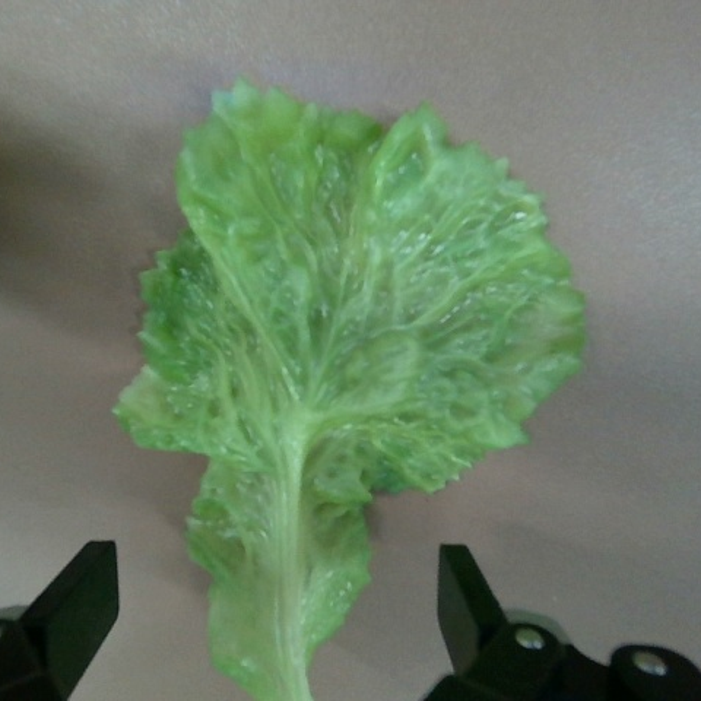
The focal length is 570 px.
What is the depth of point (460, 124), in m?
0.144
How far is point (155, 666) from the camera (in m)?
0.210
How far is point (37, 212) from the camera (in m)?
0.162
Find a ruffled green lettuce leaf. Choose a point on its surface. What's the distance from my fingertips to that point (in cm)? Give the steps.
Where the fingertips would meet: pixel (283, 558), depth ~ 16.4 cm
Ruffled green lettuce leaf: pixel (354, 351), depth ~ 14.3 cm
Ahead = object depth - fingertip depth = 14.3 - 16.4 = -2.1 cm
Right of the fingertips ~ 1.9 cm
Down from the fingertips ~ -6.0 cm
Distance = sqrt(ahead**2 + right**2 + down**2) = sqrt((-2.1)**2 + 1.9**2 + (-6.0)**2) = 6.6 cm
